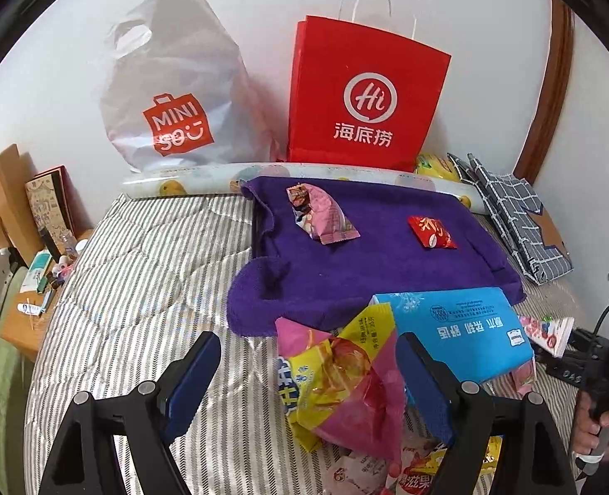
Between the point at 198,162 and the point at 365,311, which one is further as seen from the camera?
the point at 198,162

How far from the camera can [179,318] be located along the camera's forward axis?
20.7cm

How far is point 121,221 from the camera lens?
29.6cm

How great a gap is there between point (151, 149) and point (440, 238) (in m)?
0.43

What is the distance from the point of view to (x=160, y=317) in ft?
0.67

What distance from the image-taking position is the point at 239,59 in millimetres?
274

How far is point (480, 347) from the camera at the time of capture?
149mm

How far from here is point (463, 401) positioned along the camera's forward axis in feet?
0.19

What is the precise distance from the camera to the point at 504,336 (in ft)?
0.52

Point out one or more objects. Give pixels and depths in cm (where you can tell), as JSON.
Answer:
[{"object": "pink snack packet", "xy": [324, 219], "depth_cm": 26.7}, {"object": "striped bed", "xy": [138, 293], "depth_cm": 22.0}, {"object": "grey plastic bag", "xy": [175, 102], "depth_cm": 26.5}, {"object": "red snack packet", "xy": [430, 233], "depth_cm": 30.7}, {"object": "cluttered wooden bedside table", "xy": [23, 318]}, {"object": "blue tissue pack", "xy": [457, 331], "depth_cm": 15.8}]

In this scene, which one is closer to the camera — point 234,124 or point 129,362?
point 129,362

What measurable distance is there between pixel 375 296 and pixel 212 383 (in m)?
0.14

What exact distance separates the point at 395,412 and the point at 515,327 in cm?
14.8

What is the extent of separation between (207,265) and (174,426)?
21.4 centimetres

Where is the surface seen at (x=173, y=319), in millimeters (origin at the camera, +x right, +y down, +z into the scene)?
(-120, 64, 206)

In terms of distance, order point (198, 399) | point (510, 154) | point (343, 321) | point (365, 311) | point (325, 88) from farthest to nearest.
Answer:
point (510, 154)
point (325, 88)
point (343, 321)
point (365, 311)
point (198, 399)

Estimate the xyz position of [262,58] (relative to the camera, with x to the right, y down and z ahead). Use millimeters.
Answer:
(-77, -349, 369)

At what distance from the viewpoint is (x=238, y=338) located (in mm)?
202
